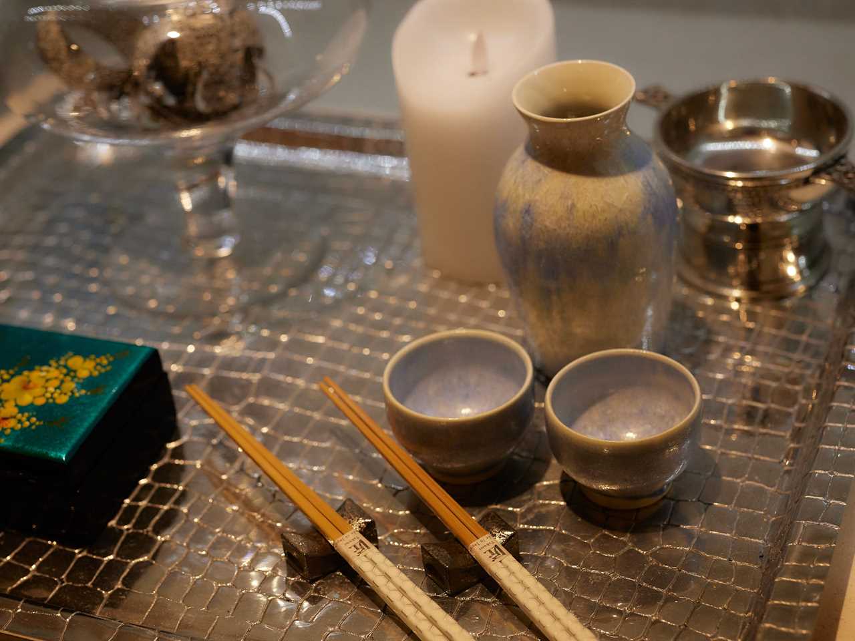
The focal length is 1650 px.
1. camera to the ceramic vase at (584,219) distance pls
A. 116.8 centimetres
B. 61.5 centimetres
B.
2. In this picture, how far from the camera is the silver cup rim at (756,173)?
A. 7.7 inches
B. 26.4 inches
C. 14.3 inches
B.
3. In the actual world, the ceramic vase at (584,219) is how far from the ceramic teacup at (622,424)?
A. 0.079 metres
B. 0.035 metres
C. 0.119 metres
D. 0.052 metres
A.
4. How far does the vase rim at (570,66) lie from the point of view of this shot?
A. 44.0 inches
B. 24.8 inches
B.
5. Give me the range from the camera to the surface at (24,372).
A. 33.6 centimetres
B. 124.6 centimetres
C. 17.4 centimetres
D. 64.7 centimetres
D.
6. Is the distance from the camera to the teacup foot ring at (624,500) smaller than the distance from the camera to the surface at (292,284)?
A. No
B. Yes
B.
